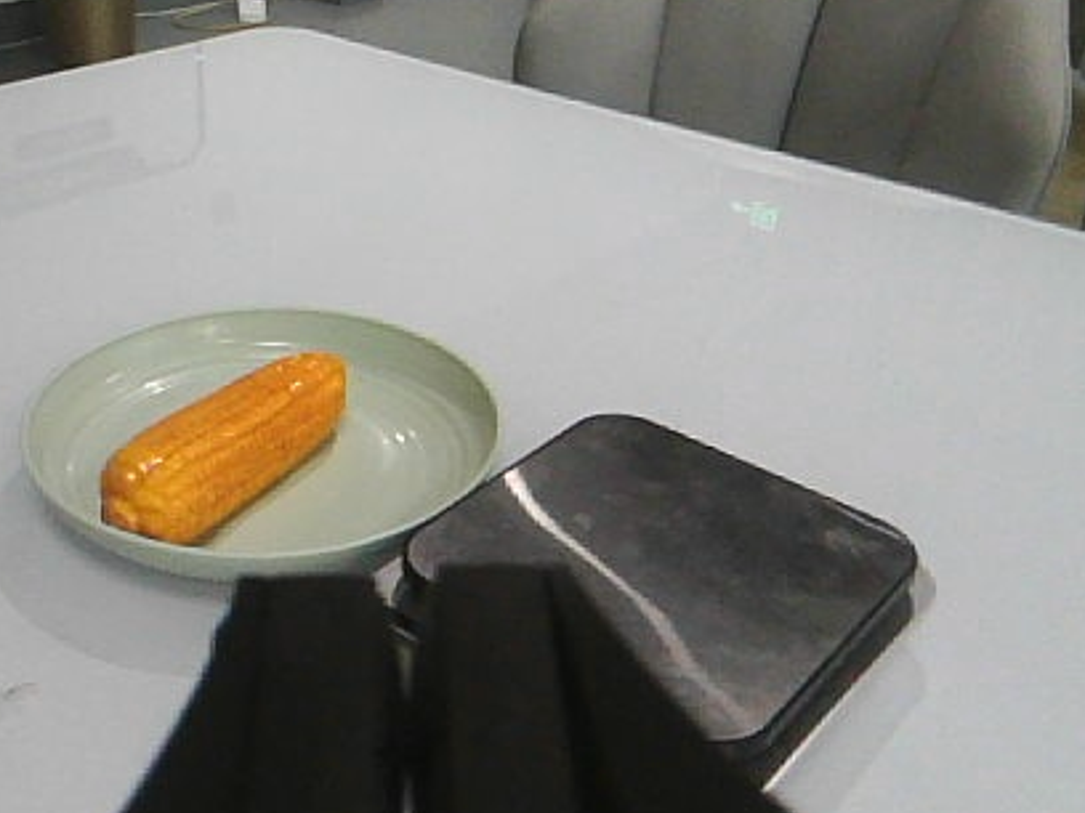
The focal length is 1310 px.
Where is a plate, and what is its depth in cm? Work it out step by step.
Pixel: (416, 437)
Edge pixels: (24, 459), (499, 426)
Size in the image = √((499 - 24)² + (459 - 426)²) = 476 px
Physical size ≈ 19.3 cm
Depth = focal length · physical size / size in the image = 1310 · 19.3 / 476 = 53.1 cm
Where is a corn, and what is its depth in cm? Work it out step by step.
Pixel: (227, 447)
Edge pixels: (195, 402), (262, 491)
Size in the image = √((262 - 195)² + (491 - 402)²) = 111 px
Physical size ≈ 4.4 cm
Depth = focal length · physical size / size in the image = 1310 · 4.4 / 111 = 51.9 cm
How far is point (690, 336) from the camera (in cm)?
68.1
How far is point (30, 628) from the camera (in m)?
0.47
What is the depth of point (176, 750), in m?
0.09
